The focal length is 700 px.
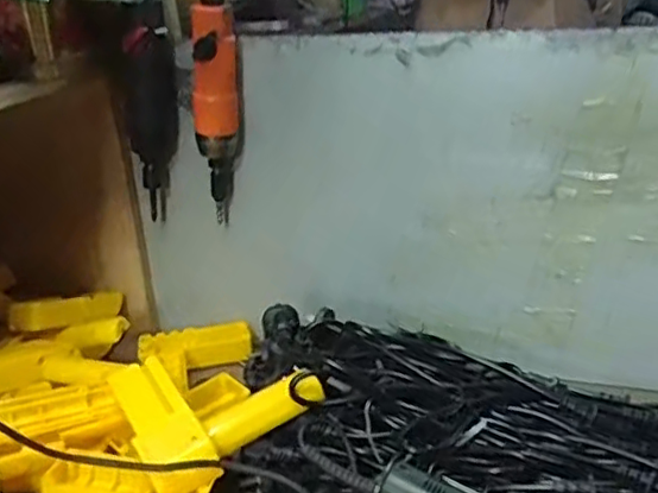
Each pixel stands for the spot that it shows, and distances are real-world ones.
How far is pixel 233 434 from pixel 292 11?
2.615 ft

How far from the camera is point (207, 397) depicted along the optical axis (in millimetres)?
627

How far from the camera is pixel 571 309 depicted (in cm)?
65.7

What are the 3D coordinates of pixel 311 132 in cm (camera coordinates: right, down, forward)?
(-1.7, -11.2, 68.7)

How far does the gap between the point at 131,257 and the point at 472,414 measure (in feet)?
1.391

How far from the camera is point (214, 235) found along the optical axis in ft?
2.425

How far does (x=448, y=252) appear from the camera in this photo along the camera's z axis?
68.1 cm

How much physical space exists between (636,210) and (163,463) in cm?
44.1

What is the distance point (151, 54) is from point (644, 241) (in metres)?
0.481

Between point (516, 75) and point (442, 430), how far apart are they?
0.302 m

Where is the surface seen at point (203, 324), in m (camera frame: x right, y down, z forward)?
(-0.143, 0.090, 0.802)

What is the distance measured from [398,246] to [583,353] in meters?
0.204

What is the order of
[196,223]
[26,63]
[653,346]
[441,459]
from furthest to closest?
[196,223]
[653,346]
[26,63]
[441,459]

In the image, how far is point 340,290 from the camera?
0.733 meters

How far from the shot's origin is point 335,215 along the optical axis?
28.16 inches

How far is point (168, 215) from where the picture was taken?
2.463 ft

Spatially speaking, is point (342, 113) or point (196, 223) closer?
point (342, 113)

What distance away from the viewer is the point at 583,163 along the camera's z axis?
1.989ft

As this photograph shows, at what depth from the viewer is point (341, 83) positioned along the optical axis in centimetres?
65.4

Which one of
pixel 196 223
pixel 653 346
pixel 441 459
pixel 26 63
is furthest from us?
pixel 196 223

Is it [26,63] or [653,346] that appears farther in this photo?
[653,346]

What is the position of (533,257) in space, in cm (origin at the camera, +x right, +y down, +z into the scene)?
(19.1, 1.0, 65.2)

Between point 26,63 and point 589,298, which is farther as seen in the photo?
point 589,298
